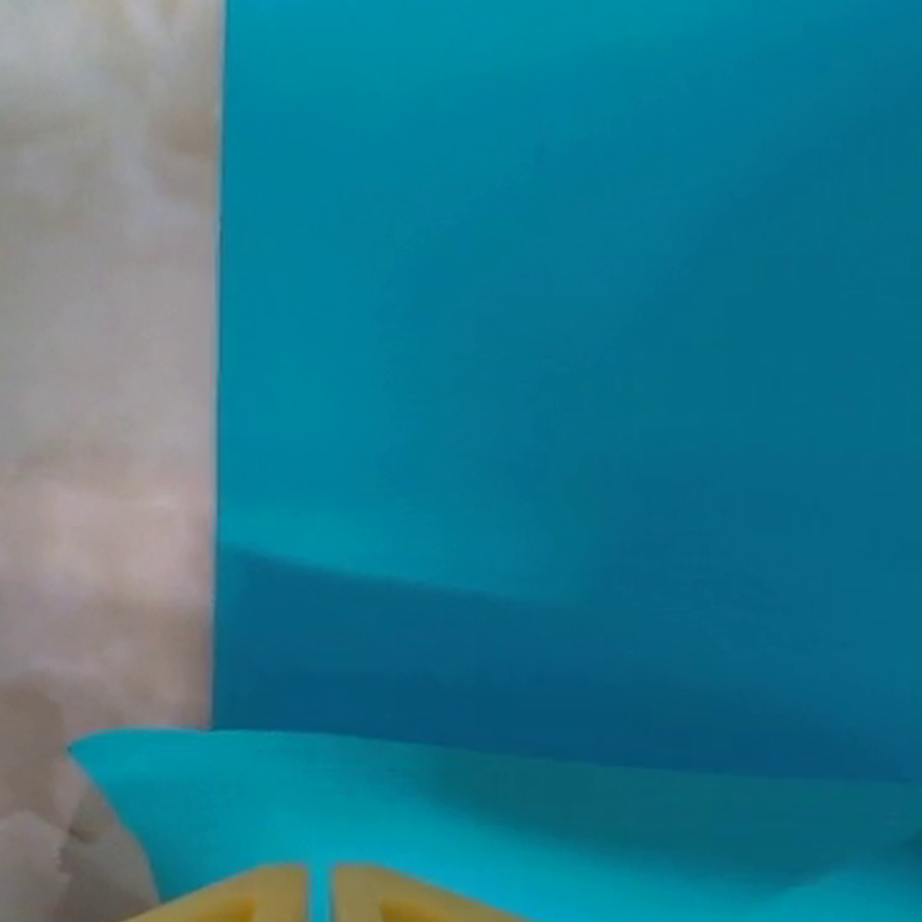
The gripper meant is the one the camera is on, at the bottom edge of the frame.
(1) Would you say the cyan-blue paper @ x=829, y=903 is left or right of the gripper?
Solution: right
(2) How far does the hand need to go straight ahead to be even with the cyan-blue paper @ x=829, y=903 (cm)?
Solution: 0.7
